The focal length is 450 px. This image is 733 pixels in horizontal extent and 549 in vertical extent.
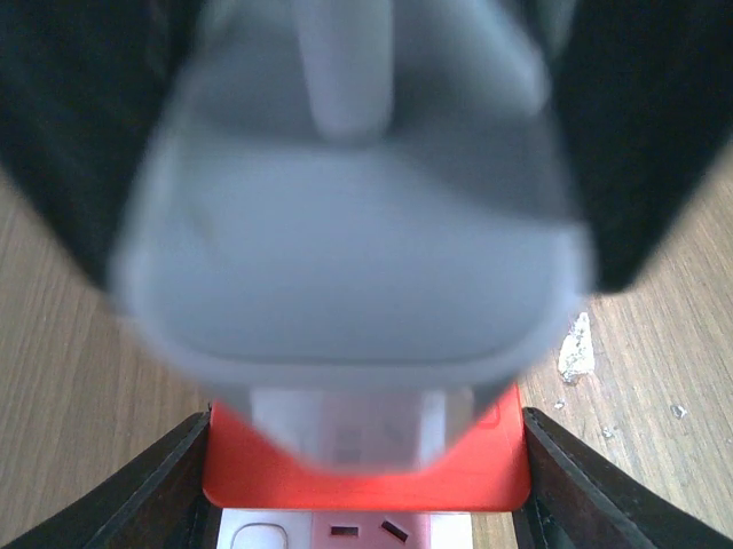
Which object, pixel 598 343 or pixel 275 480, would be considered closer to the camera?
pixel 275 480

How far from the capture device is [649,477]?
15.4 cm

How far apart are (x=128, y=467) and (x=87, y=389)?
0.141 meters

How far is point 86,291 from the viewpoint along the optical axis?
0.667ft

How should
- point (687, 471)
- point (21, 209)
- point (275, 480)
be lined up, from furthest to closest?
point (21, 209)
point (687, 471)
point (275, 480)

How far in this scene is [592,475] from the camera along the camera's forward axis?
0.213ft

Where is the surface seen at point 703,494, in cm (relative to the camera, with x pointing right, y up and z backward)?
(11.5, -7.3, -15.1)

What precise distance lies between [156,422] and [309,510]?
12.4 centimetres

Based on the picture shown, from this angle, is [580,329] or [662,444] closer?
[662,444]

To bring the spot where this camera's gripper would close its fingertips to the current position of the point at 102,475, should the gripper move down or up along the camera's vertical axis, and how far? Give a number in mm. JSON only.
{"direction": "down", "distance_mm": 39}

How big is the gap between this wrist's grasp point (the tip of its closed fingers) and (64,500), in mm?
138

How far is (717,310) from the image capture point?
18.0 centimetres

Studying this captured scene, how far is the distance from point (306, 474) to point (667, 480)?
0.472 ft

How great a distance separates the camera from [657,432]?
0.527ft

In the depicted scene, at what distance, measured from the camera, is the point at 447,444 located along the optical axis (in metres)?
0.075

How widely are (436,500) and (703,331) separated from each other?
0.540 feet

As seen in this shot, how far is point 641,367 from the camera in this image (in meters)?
0.171

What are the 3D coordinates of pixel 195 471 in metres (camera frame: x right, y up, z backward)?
(-0.029, -0.033, -0.076)

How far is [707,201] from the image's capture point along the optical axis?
8.02 inches

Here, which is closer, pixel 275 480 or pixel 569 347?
pixel 275 480

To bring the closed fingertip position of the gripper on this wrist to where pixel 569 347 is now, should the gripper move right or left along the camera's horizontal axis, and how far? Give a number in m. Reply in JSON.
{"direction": "right", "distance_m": 0.080}

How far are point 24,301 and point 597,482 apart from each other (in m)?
0.235

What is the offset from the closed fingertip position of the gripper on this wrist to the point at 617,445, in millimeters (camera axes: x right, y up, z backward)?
(90, -26, -64)

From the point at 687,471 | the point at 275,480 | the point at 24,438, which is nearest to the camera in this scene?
the point at 275,480

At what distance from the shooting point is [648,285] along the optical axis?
7.35 inches

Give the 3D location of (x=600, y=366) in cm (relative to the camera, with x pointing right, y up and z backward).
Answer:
(9.1, -3.4, -17.3)
